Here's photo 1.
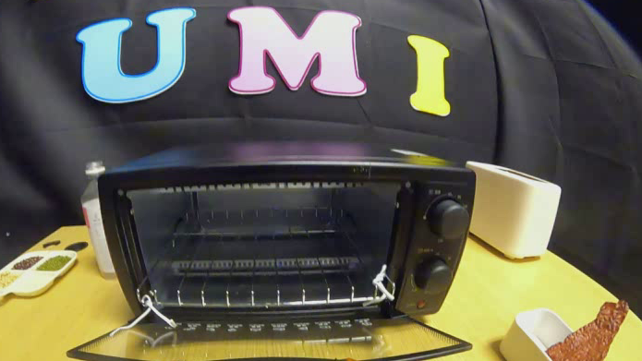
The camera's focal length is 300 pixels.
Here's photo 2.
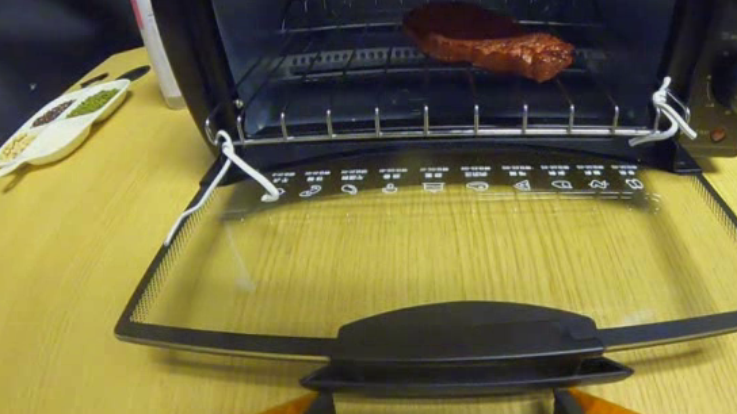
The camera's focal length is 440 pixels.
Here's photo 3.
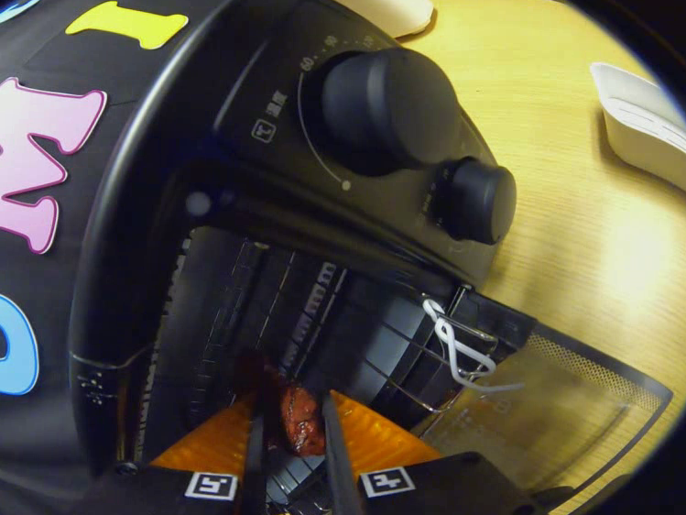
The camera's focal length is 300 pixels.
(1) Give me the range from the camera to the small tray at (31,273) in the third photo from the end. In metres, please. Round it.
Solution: 0.28
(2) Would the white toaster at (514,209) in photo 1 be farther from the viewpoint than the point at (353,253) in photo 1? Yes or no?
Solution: yes
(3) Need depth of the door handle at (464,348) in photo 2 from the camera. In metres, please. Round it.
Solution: 0.12
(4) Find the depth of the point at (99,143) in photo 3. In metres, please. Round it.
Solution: 0.36
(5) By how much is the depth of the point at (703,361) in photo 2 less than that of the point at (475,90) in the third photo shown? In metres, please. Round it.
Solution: 0.09
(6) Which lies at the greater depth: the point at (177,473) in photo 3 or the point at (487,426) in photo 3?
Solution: point at (487,426) in photo 3
